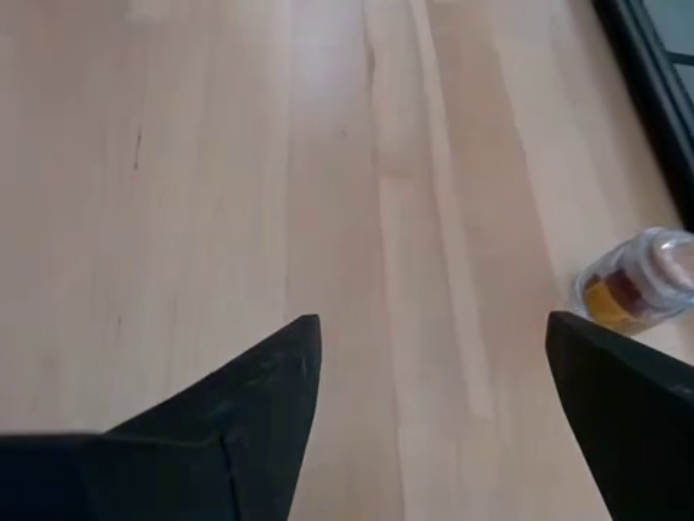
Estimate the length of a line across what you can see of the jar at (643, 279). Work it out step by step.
Actual size ≈ 3.9 cm
Edge pixels: (625, 242), (663, 318)
Apparent size = √((663 − 625)² + (318 − 242)²) = 85 px
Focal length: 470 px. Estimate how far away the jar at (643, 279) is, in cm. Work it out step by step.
Depth = focal length × actual size / apparent size = 470 × 3.9 / 85 = 21.6 cm
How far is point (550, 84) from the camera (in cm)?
32.7
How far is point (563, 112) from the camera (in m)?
0.32
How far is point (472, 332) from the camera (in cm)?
23.0
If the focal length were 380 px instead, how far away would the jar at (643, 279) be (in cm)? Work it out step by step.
Depth = focal length × actual size / apparent size = 380 × 3.9 / 85 = 17.4 cm
